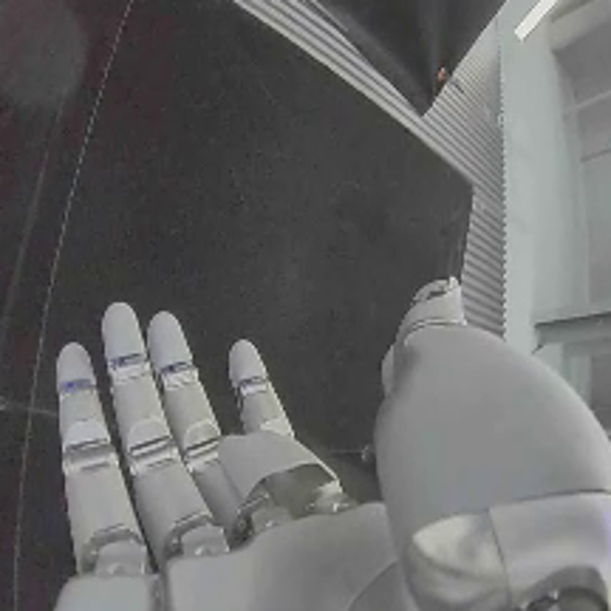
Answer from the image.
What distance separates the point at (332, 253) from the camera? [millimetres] 912 millimetres
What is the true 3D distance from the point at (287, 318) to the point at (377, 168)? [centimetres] 43.0 centimetres
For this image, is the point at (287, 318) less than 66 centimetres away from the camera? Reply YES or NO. NO
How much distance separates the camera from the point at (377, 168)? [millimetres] 1000 millimetres
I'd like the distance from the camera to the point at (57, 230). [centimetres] 61.9 centimetres
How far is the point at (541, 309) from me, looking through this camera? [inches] 67.2 inches
